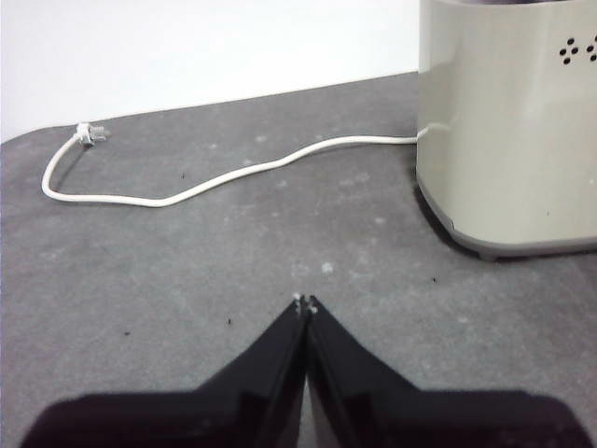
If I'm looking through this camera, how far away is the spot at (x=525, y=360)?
24.1 cm from the camera.
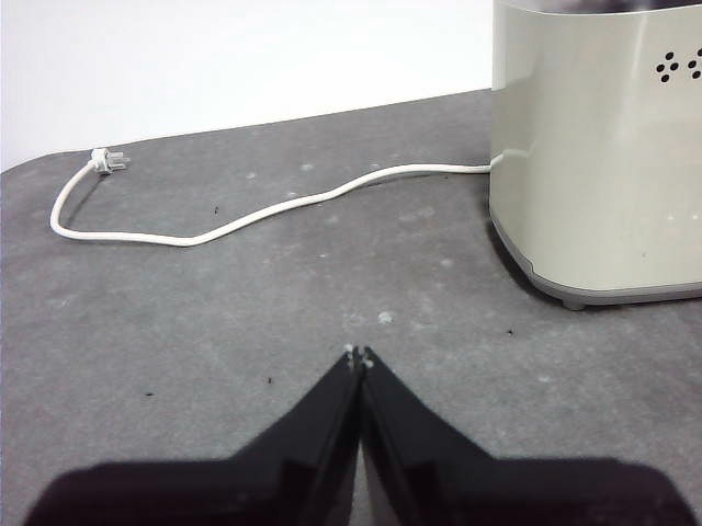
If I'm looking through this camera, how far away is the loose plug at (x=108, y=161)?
65.4 cm from the camera.
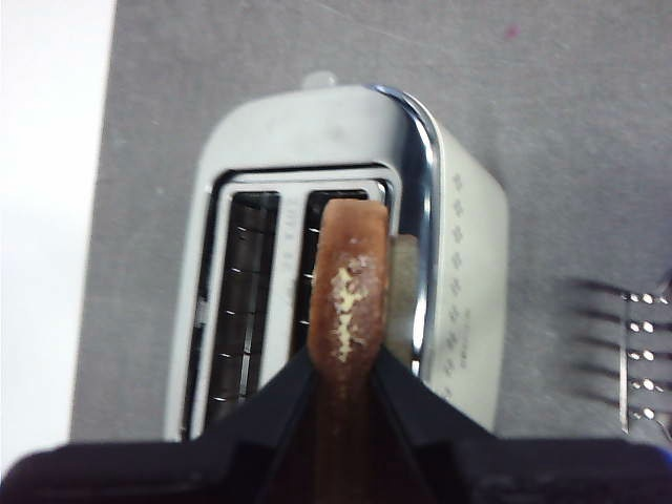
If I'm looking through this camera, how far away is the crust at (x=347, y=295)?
10.4 cm from the camera.
